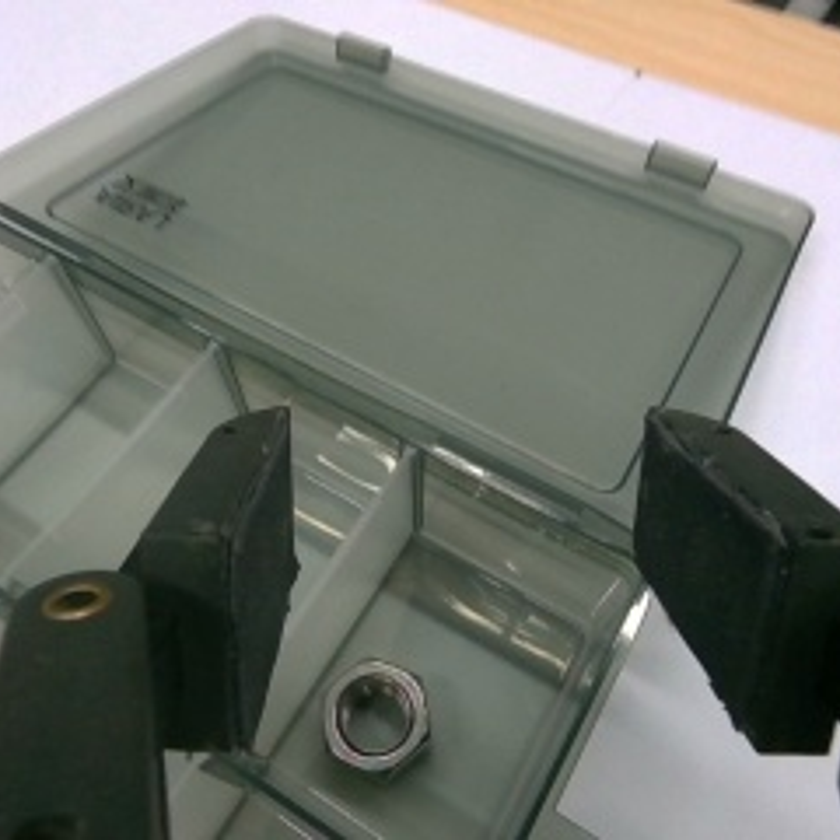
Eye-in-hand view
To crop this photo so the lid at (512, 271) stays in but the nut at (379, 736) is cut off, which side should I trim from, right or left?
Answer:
left
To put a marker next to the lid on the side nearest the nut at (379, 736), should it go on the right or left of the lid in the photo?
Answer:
left
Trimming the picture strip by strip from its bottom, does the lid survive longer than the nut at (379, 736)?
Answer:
yes
